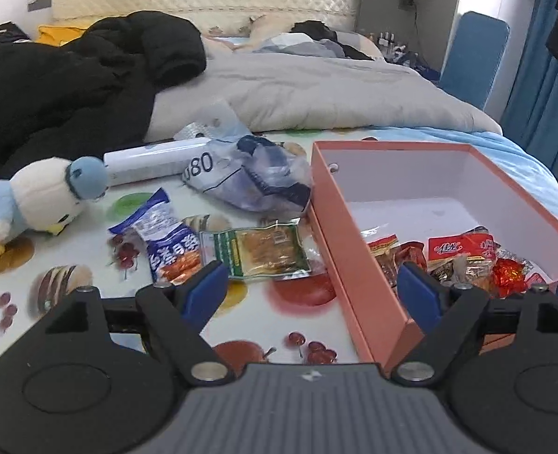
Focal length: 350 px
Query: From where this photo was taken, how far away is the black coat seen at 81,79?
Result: 576 millimeters from the camera.
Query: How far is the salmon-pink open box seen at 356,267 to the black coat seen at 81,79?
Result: Close to 626 millimeters.
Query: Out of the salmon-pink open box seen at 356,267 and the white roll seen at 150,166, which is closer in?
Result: Should be the salmon-pink open box.
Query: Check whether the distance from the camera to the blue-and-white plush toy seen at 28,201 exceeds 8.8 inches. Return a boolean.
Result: true
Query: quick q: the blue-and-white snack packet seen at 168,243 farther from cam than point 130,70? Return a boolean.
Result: false
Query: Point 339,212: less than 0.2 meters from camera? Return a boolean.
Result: false
